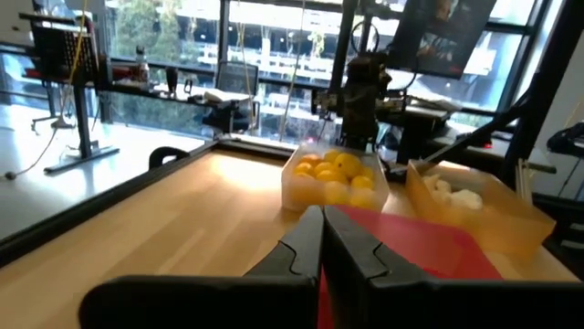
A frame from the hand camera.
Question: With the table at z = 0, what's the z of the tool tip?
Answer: 0.201 m

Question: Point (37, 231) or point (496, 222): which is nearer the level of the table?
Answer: point (37, 231)

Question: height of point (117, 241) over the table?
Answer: 0.000 m

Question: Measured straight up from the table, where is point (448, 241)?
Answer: 0.051 m

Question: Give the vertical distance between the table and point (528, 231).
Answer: 0.048 m

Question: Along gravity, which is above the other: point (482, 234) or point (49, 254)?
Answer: point (482, 234)

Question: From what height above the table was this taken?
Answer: 0.256 m

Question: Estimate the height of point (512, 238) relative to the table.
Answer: 0.031 m

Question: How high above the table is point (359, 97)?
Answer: 0.201 m

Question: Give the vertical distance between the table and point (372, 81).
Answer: 0.229 m

